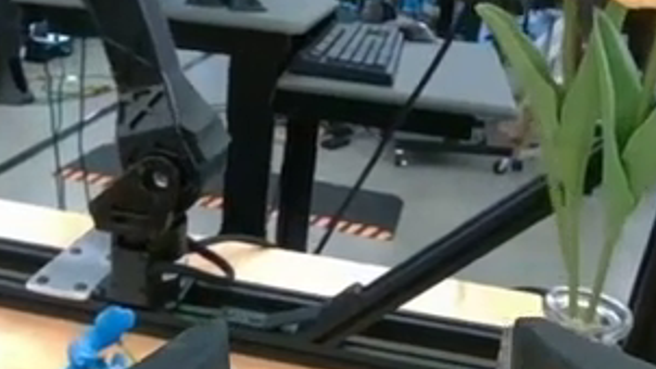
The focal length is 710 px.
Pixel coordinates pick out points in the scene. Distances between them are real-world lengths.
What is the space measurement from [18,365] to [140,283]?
0.326ft

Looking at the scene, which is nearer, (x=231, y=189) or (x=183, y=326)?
(x=183, y=326)

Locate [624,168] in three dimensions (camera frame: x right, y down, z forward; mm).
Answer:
(124, -6, 301)

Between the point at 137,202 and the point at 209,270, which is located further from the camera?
the point at 209,270

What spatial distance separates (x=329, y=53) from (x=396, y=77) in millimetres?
113

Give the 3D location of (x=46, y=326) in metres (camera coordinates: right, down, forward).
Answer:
(-0.209, 0.106, 0.508)

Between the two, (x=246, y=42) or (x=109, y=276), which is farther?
(x=246, y=42)

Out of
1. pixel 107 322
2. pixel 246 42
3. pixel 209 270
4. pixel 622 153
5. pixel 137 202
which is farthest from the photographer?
pixel 246 42

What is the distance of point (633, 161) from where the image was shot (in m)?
0.30

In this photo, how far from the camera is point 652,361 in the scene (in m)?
0.45

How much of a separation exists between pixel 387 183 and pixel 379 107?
2241mm

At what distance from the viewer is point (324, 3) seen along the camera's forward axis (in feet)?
4.34

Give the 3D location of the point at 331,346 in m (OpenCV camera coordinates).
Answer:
(0.002, 0.115, 0.494)

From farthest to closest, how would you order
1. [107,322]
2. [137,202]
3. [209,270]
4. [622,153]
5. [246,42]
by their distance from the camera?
[246,42] > [209,270] > [137,202] > [107,322] > [622,153]

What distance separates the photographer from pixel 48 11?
1.09 metres

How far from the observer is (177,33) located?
1.06 m

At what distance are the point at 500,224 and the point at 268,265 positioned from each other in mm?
247

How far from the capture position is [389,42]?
1.29 m

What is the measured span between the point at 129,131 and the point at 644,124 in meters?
0.32

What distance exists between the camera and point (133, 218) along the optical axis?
19.12 inches

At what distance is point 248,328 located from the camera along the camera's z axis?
50.1 cm

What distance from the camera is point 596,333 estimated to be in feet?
1.21

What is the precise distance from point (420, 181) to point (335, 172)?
1.322 ft
